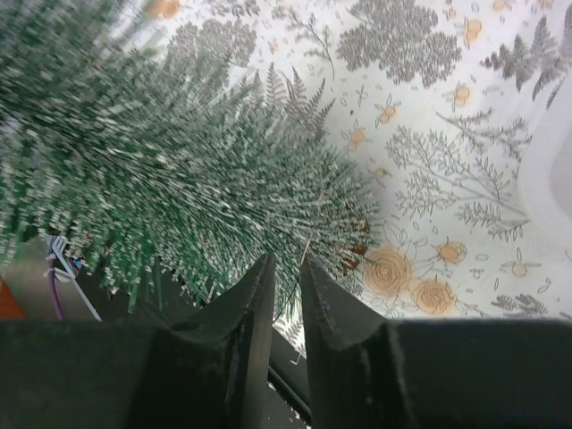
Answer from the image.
The distance from the camera to the surface at (131, 376) is 3.1 centimeters.
The surface at (365, 105) lies at a distance from the surface at (482, 289) of about 19.0 centimeters.
When the surface at (146, 178) and the surface at (344, 25) are compared by distance to the camera, the closer is the surface at (146, 178).
The distance separating the surface at (496, 283) and the surface at (130, 201) is roughly 25.6 centimeters.
In this image, the depth of the surface at (365, 105) is roughly 33.2 centimeters.
Measured from the camera, the farther of the surface at (482, 289) and the surface at (130, 201) is the surface at (482, 289).
The surface at (496, 283) is at a depth of 26.1 centimeters.
